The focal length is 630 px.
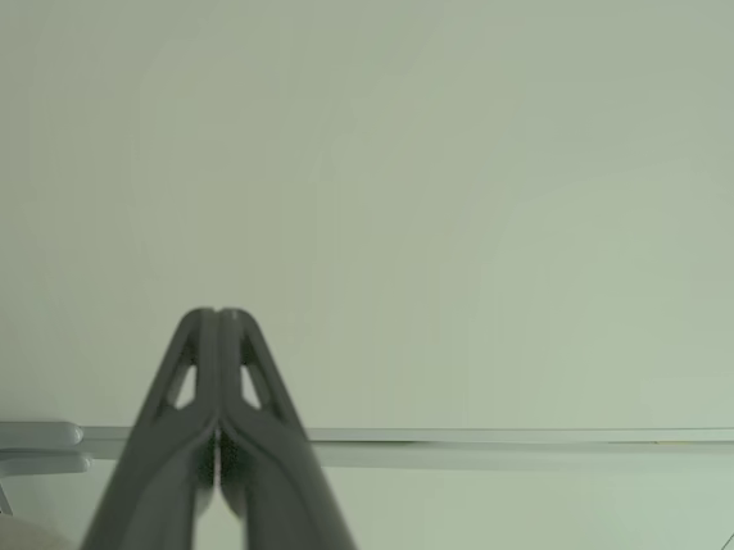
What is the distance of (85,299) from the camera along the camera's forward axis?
0.69 meters

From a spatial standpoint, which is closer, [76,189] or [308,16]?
[308,16]

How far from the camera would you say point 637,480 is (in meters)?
0.99

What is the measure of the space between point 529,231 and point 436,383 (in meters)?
0.24

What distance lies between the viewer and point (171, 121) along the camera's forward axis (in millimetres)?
585

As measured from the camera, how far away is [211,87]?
57.3cm

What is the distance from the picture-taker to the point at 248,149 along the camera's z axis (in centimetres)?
61.5

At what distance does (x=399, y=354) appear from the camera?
0.81 meters

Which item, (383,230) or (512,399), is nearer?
(383,230)

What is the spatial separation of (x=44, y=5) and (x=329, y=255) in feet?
1.24

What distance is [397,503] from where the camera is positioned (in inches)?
38.55

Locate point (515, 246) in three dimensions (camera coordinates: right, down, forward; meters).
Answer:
(0.152, -0.029, 0.730)

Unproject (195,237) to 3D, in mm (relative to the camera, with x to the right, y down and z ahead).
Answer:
(-183, -41, 667)

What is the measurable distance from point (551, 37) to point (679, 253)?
0.29 m

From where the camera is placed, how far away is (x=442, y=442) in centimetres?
92.1

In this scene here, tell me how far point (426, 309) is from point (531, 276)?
11.6 centimetres

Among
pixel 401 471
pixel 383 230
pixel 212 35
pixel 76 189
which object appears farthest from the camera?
pixel 401 471

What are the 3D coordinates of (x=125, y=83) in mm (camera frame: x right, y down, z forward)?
(-220, -181, 556)

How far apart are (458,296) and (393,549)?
51.1 centimetres

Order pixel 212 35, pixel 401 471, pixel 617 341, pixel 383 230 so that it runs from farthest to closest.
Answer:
pixel 401 471
pixel 617 341
pixel 383 230
pixel 212 35

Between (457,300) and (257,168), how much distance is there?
0.28m

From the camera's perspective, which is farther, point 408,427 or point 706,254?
point 408,427

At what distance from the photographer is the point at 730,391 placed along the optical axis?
0.90 metres
